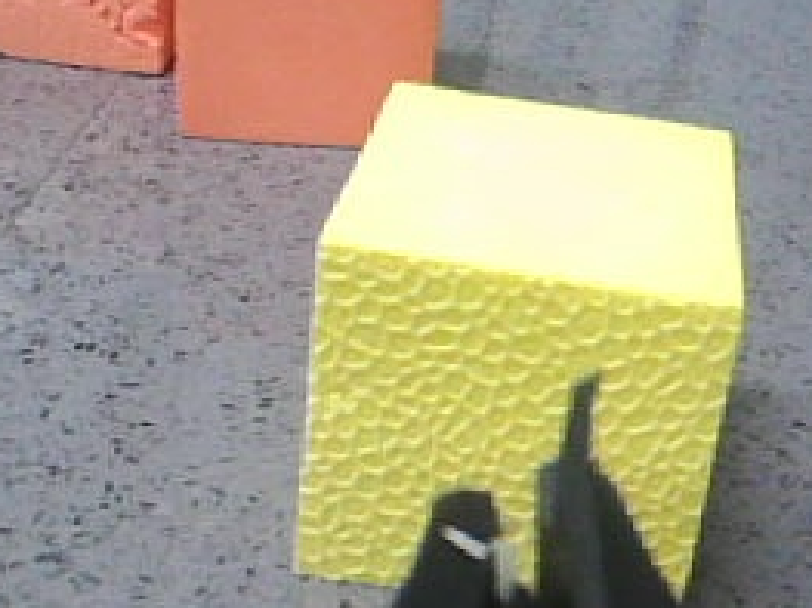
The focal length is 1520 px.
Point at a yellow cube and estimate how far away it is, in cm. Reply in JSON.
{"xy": [514, 248], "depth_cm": 21.5}
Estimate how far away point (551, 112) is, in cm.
26.1
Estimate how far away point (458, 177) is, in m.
0.23
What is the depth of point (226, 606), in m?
0.23
